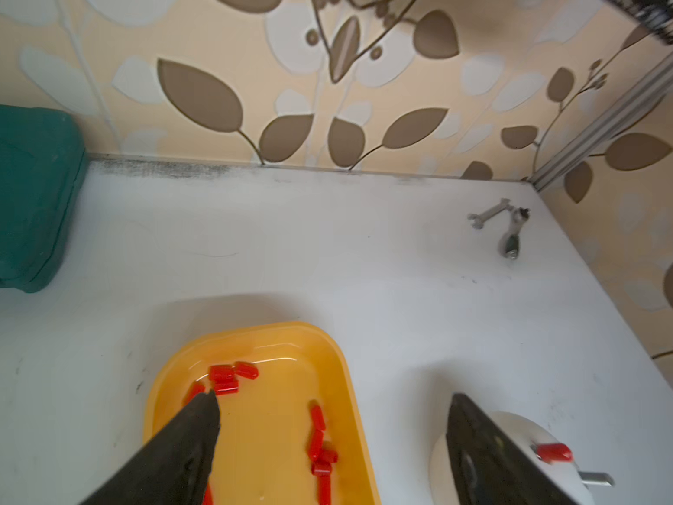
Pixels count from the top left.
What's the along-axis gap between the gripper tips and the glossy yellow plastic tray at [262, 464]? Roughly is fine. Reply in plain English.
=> The remaining forward travel before the fingers are even with the glossy yellow plastic tray at [262, 464] is 4 inches.
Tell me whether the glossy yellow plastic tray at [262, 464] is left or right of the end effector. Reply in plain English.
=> Relative to my fingers, the glossy yellow plastic tray at [262, 464] is on my left.
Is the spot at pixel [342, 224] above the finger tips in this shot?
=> Yes.
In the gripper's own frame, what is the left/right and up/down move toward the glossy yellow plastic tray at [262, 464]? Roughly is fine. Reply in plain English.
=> To line the gripper up with the glossy yellow plastic tray at [262, 464] in its own frame, it should move 3 inches to the left and 8 inches down.
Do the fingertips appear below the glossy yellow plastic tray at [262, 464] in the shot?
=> No.
